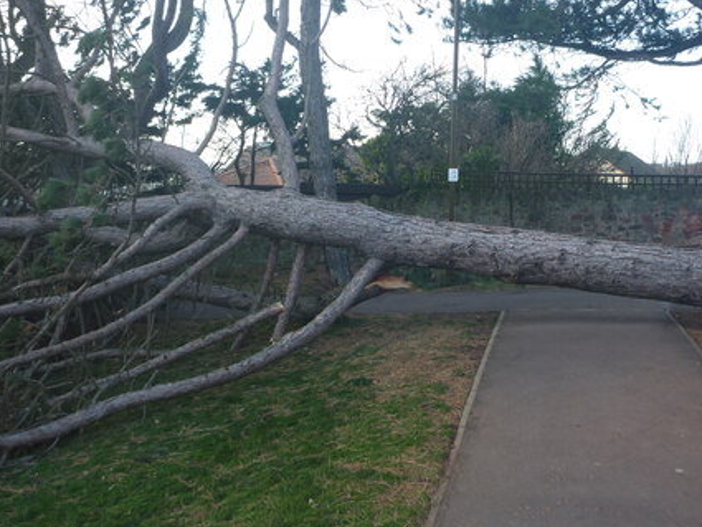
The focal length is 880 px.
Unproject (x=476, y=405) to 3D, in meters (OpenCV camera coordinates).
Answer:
(0.93, 1.05, 6.50)

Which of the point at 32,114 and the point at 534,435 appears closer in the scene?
the point at 534,435

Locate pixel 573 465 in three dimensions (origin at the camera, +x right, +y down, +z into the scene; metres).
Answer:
(1.30, 1.18, 5.10)

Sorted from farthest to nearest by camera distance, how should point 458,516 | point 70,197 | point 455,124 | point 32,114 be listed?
point 455,124 > point 32,114 > point 70,197 > point 458,516

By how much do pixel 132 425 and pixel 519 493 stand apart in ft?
12.9

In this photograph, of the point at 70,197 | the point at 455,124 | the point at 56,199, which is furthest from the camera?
the point at 455,124

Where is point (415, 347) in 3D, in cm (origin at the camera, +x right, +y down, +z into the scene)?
(67, 87, 914)

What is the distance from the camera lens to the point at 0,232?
880 centimetres

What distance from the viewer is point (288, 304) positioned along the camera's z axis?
9.76 m

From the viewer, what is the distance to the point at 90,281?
7896mm

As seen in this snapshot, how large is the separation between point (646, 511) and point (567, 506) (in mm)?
395

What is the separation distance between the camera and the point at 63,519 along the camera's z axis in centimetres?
550

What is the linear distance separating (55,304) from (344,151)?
15.7 m

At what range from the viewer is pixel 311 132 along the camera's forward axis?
1473 cm

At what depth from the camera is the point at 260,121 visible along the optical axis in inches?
821

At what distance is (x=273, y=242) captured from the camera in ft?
34.8

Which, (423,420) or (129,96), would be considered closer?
(423,420)

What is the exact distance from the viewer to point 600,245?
972 centimetres

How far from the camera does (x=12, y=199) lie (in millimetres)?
9857

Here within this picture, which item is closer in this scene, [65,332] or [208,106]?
[65,332]

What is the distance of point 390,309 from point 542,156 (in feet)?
34.1

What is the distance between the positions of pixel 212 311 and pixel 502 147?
34.1ft

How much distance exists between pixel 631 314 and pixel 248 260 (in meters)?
6.11
